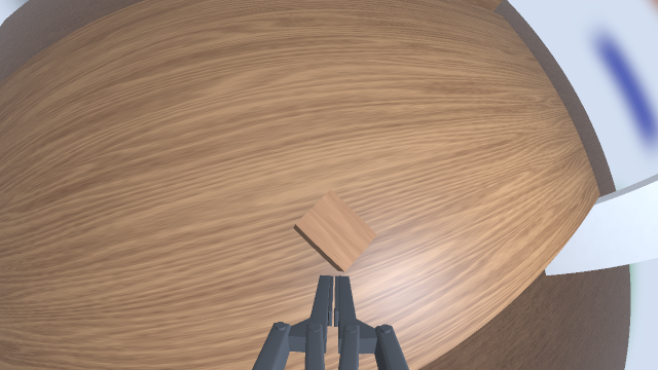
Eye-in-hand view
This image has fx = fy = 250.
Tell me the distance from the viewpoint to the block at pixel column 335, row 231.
It's about 21.3 centimeters away.
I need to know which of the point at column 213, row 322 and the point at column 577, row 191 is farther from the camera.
I'd go with the point at column 577, row 191.
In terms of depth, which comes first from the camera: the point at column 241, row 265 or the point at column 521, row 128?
I'd say the point at column 241, row 265.
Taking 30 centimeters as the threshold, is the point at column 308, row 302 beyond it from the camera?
No
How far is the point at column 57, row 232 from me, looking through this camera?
16.4 centimeters.
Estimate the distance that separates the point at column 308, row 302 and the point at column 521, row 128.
Roughly 47.2 centimeters.
